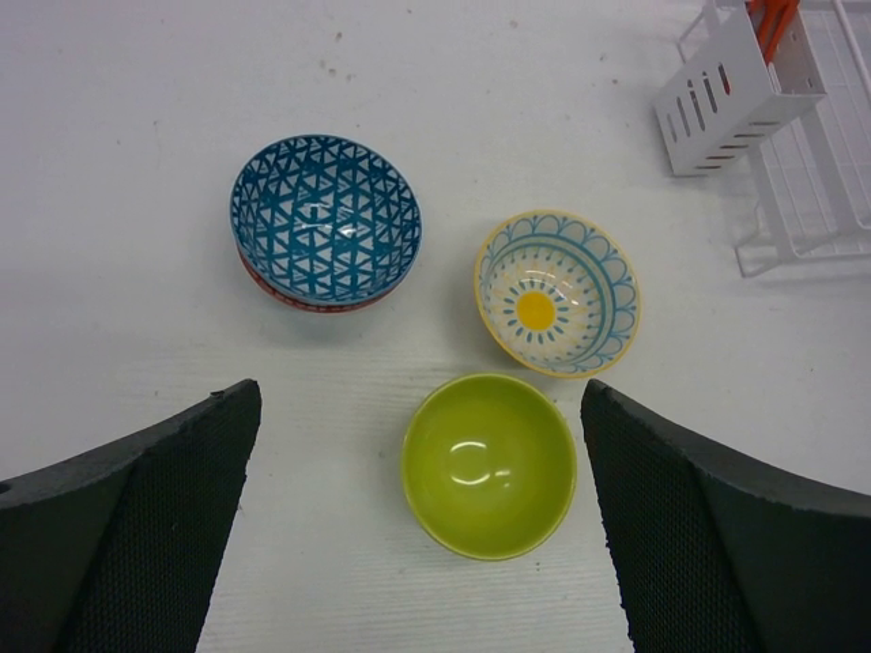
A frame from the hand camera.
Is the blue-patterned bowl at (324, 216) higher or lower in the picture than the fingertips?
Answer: higher
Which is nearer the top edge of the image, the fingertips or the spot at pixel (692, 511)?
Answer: the fingertips
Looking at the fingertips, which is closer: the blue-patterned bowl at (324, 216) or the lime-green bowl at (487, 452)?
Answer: the lime-green bowl
